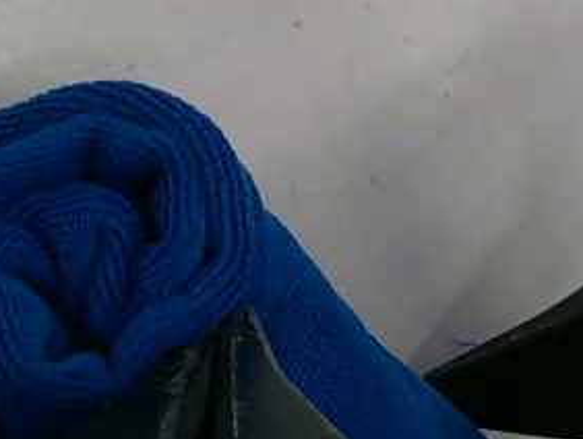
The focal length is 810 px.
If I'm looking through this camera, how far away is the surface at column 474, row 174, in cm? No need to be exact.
Looks like 26 centimetres.
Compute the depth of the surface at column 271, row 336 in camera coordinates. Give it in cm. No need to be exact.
Somewhere near 14 centimetres.
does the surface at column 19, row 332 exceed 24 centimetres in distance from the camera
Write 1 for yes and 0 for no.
0
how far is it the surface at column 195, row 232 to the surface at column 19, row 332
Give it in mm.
Best guess: 30 millimetres.
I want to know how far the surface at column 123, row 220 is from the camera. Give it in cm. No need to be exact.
13 centimetres, roughly.
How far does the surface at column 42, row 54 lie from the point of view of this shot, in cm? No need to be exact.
Roughly 16 centimetres.
